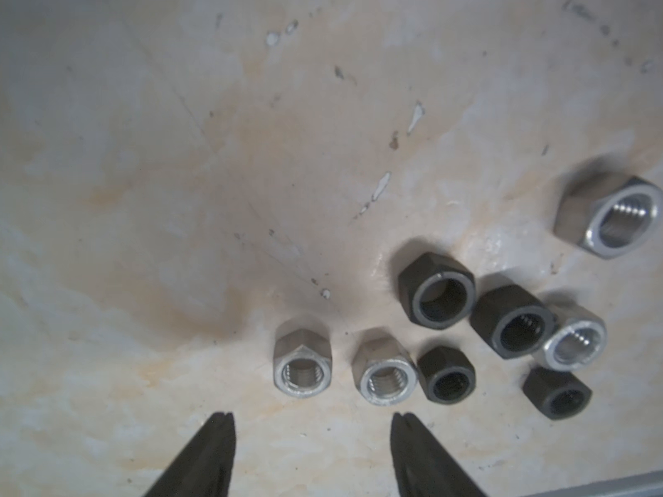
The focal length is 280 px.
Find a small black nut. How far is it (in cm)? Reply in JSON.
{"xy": [446, 369], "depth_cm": 11.4}
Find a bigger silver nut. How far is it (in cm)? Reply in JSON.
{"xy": [609, 212], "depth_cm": 9.6}
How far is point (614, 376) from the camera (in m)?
0.132
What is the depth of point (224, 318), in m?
0.114
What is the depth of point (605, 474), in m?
0.162
